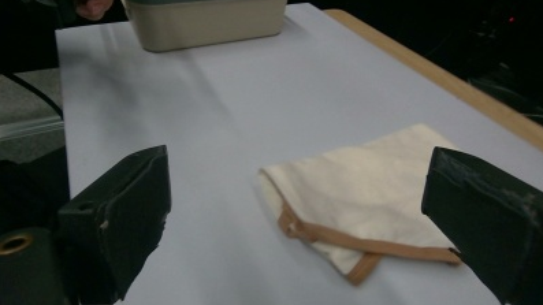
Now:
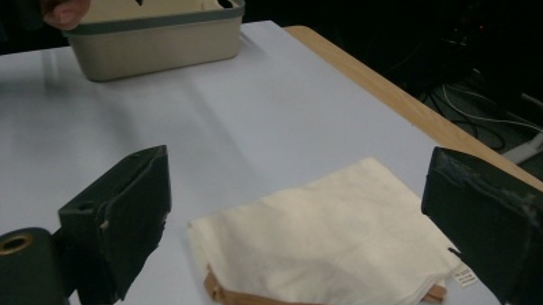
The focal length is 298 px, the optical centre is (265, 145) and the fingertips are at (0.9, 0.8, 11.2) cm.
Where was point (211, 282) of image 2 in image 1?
[286, 219]
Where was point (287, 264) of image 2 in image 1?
[354, 208]
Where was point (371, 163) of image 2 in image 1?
[422, 129]
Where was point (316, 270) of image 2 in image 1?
[381, 214]
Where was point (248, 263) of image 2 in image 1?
[319, 204]
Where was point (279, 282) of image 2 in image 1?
[349, 222]
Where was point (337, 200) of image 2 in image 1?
[393, 158]
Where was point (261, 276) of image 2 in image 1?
[332, 216]
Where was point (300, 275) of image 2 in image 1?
[367, 217]
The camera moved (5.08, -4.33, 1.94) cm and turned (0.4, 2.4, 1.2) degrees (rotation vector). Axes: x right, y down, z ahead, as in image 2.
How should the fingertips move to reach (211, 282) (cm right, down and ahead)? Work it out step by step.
Match in image 1: (286, 219)
Lens distortion: small
Corrected for the turn = (286, 219) rotated by (-0.4, -2.4, -1.2) degrees = (275, 221)
Parallax in x = 275 - 211 = 64 px
Pixels from centre = 275 - 265 = 10 px
Depth = (focal length * move right - pixels from centre * move ahead) / parallax = (298 * 5.08 - 10 * 1.94) / 64 = (1513.84 - 19.4) / 64 = 1494.44 / 64 = 23.4 cm
Right of the camera = (x - centre x) * depth / focal length = (211 - 265) * 23.4 / 298 = -4.2 cm
Down from the camera = (y - centre y) * depth / focal length = (282 - 145) * 23.4 / 298 = 10.8 cm
Offset = (right, down, depth) - fingertips = (-4.2, 10.8, 23.4) - (0.9, 0.8, 11.2) = (-5.1, 10.0, 12.2) cm
Would closing now pinch that exact spot? no
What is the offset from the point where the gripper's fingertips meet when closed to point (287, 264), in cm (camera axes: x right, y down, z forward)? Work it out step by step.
Match in image 1: (354, 208)
Lens distortion: small
Corrected for the turn = (354, 208) rotated by (-0.4, -2.4, -1.2) degrees = (342, 208)
Parallax in y = 208 - 264 = -56 px
Pixels from centre = 208 - 145 = 63 px
Depth = (focal length * move down - pixels from centre * move ahead) / parallax = (298 * (-4.33) - 63 * 1.94) / (-56) = (-1290.34 - 122.22) / (-56) = -1412.56 / (-56) = 25.2 cm
Right of the camera = (x - centre x) * depth / focal length = (287 - 265) * 25.2 / 298 = 1.9 cm
Down from the camera = (y - centre y) * depth / focal length = (264 - 145) * 25.2 / 298 = 10.1 cm
Offset = (right, down, depth) - fingertips = (1.9, 10.1, 25.2) - (0.9, 0.8, 11.2) = (1.0, 9.3, 14.0) cm
Would closing now pinch that exact spot? no
